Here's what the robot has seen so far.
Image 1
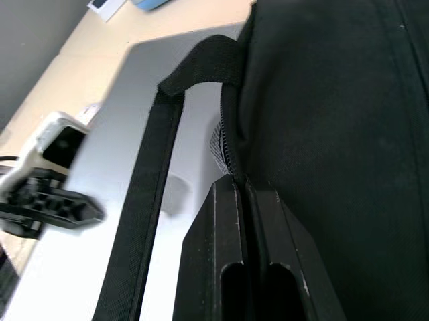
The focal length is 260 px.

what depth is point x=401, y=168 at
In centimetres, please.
10 cm.
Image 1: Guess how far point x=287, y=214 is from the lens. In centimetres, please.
7 cm.
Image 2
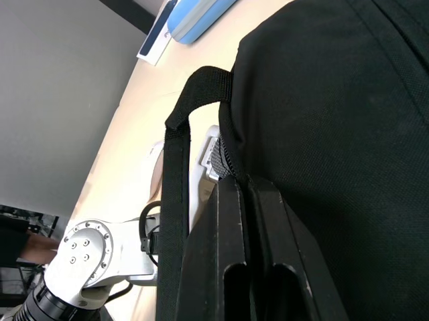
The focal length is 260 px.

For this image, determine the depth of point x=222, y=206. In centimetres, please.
7 cm.
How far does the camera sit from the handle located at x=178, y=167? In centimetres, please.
12 cm.
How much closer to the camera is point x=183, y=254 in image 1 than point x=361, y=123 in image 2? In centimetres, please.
4 cm.
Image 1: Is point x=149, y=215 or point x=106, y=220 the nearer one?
Point x=149, y=215.
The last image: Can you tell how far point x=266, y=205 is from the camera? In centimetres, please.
7 cm.
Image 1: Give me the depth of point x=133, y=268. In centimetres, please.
8 cm.
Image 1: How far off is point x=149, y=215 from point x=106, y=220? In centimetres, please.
11 cm.
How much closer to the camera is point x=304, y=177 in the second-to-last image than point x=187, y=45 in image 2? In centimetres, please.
42 cm.
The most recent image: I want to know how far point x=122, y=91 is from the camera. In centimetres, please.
80 cm.
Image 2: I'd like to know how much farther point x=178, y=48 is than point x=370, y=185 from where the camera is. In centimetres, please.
47 cm.
